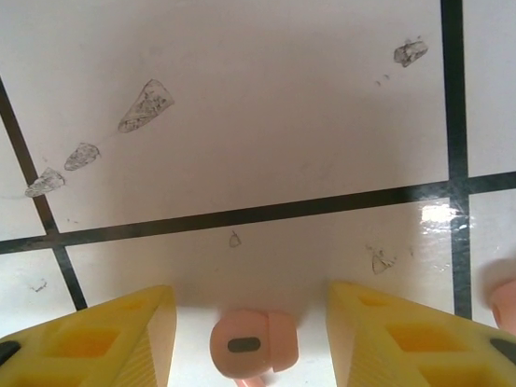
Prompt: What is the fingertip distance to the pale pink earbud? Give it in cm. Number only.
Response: 1.0

